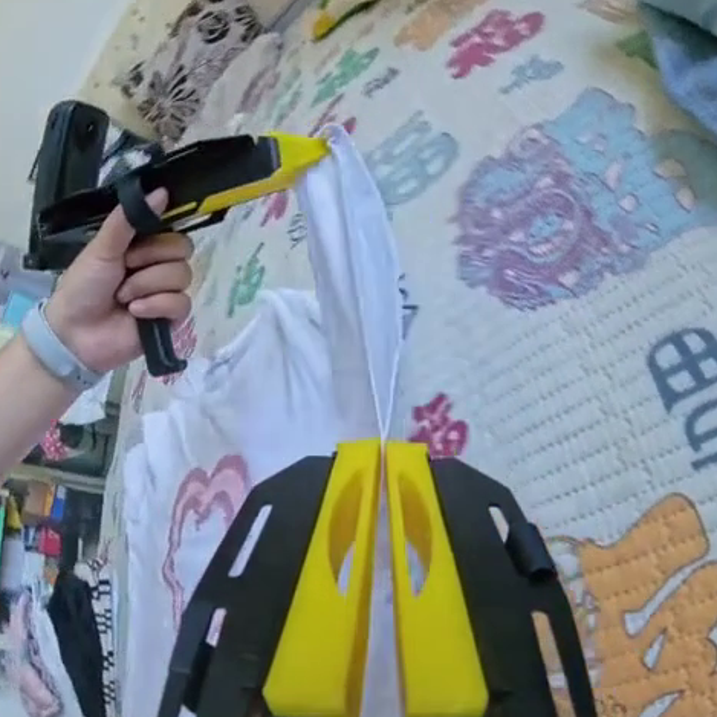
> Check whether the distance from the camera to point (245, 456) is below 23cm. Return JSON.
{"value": false}
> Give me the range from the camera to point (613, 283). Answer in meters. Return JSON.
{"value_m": 0.238}
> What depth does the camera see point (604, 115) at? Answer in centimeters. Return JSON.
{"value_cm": 29.0}
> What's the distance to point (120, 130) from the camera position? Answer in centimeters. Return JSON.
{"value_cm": 199.7}
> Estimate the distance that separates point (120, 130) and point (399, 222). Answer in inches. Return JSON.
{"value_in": 92.2}
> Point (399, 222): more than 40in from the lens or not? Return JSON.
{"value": false}
